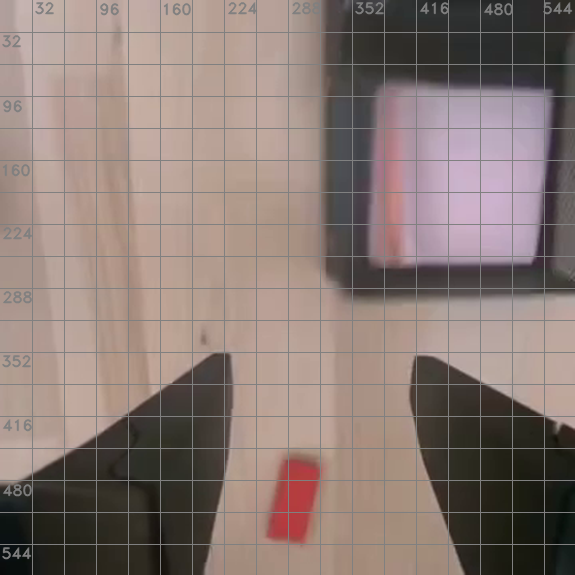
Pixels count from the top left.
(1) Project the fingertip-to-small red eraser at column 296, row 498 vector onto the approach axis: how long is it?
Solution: 12.5 centimeters
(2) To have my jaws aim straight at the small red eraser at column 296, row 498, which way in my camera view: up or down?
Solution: Down
